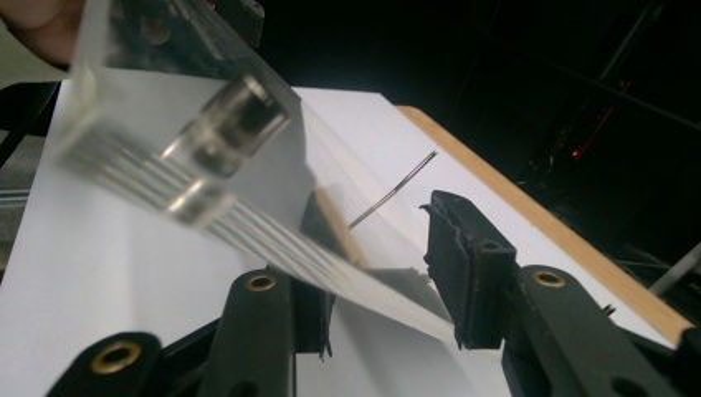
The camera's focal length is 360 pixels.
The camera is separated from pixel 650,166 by 1418 millimetres.
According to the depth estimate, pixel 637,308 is 398 millimetres from the camera.
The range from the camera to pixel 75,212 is 279 millimetres.
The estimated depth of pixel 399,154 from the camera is 513 millimetres.
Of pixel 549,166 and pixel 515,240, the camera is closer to pixel 515,240.
